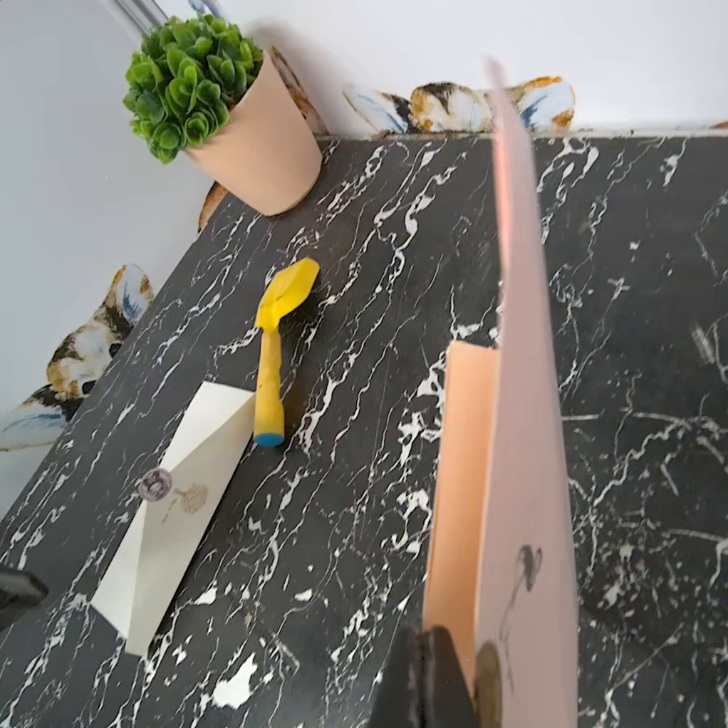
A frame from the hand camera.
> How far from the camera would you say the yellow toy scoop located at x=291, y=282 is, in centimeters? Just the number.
48.6
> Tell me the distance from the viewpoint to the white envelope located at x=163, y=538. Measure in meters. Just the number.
0.395
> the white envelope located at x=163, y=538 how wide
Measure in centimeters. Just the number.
5.2
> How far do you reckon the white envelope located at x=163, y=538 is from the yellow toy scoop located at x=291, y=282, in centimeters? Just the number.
24.5
